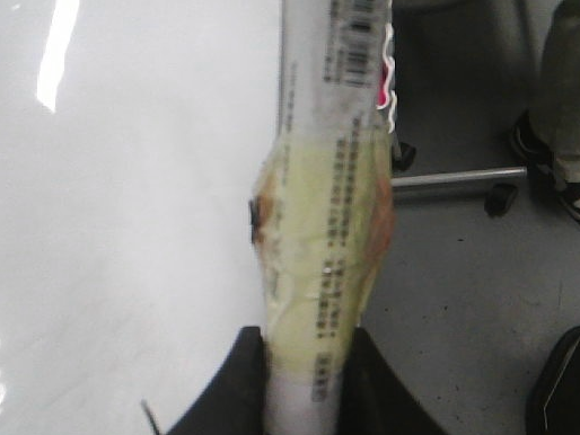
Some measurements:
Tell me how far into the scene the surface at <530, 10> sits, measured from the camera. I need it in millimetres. 1302
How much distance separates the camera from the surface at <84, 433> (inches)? 7.9
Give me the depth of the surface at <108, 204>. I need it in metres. 0.230
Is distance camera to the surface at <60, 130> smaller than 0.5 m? yes
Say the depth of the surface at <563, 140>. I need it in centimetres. 94.0
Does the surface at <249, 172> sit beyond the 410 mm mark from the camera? no
